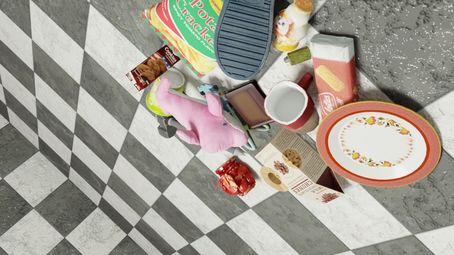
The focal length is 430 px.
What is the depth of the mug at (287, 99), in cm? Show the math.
Opposite edges: (306, 72), (306, 132)
Physical span ~ 12.0 cm
Apparent span = 132 - 72 = 60 px
Distance from the camera = focal length * physical span / apparent span = 430 * 12.0 / 60 = 86.0 cm
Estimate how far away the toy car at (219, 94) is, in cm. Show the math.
Opposite edges: (197, 87), (234, 112)
Physical span ~ 11.0 cm
Apparent span = sqrt((234 - 197)**2 + (112 - 87)**2) = 45 px
Distance from the camera = focal length * physical span / apparent span = 430 * 11.0 / 45 = 105.1 cm
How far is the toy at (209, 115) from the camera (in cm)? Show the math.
Opposite edges: (164, 76), (225, 151)
Physical span ~ 23.5 cm
Apparent span = sqrt((225 - 164)**2 + (151 - 76)**2) = 97 px
Distance from the camera = focal length * physical span / apparent span = 430 * 23.5 / 97 = 104.2 cm
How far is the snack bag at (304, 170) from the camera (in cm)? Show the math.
Opposite edges: (271, 138), (336, 198)
Physical span ~ 21.1 cm
Apparent span = sqrt((336 - 271)**2 + (198 - 138)**2) = 88 px
Distance from the camera = focal length * physical span / apparent span = 430 * 21.1 / 88 = 103.1 cm
